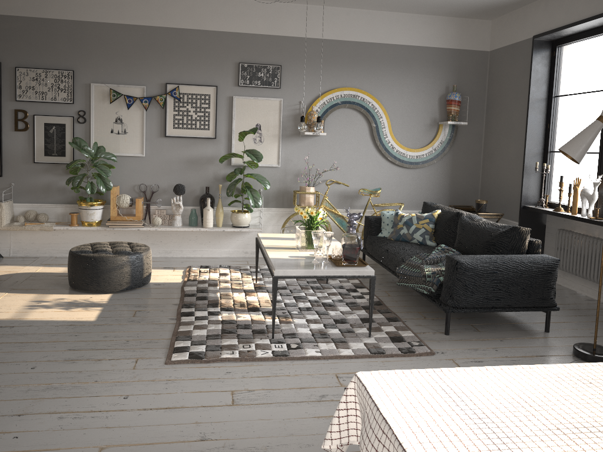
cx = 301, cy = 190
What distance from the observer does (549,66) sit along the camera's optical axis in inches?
221

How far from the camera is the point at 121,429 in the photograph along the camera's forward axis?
245 cm

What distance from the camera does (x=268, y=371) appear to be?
3.12 metres

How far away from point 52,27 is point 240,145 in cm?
238

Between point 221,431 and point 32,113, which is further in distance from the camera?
point 32,113

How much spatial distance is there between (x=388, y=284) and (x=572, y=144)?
2.37 meters

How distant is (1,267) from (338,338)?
3.71m

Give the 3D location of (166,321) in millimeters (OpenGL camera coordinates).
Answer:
(-1016, -987, -3916)

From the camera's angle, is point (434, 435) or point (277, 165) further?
point (277, 165)

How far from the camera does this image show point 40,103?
18.7ft

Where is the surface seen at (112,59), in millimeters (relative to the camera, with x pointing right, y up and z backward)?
(-2106, 1461, -5795)

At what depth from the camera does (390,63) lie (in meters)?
6.33

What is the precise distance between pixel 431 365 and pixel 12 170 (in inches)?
191

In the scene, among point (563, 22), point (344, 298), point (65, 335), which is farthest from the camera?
point (563, 22)

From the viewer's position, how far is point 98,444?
2.32m

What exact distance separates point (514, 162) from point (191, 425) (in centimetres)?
474

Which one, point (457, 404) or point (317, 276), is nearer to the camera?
point (457, 404)

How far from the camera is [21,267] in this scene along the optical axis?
5.33m

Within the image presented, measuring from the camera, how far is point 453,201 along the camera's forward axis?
663cm

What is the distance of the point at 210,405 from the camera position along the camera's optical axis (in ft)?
8.87

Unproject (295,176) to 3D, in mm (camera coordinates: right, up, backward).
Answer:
(-67, 163, -6264)

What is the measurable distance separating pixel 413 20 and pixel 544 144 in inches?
83.8

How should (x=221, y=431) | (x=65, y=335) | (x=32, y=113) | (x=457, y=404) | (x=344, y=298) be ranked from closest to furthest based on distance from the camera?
(x=457, y=404), (x=221, y=431), (x=65, y=335), (x=344, y=298), (x=32, y=113)
